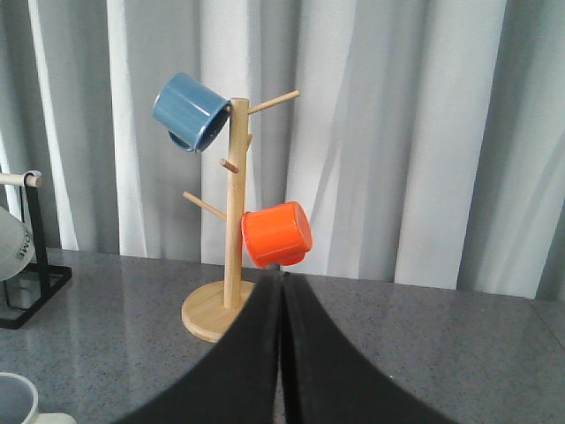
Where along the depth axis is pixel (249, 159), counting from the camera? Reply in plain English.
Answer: 63.5 cm from the camera.
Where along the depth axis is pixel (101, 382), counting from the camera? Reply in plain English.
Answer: Close to 47.0 cm.
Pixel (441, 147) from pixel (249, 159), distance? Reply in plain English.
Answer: I get 27.0 cm.
